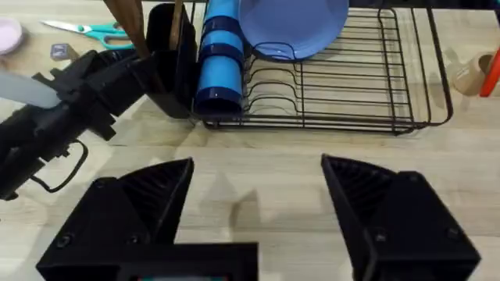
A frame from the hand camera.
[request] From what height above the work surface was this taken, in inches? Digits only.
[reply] 18.7
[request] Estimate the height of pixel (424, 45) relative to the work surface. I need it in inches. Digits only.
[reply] 0.0
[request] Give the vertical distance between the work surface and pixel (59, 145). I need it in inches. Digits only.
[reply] 7.5
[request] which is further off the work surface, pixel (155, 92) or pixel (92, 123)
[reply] pixel (92, 123)
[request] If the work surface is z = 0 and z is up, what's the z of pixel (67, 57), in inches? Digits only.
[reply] 1.1
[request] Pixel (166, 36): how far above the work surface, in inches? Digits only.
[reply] 3.3
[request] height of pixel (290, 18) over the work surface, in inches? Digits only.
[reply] 3.3
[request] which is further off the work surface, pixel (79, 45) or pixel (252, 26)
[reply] pixel (252, 26)
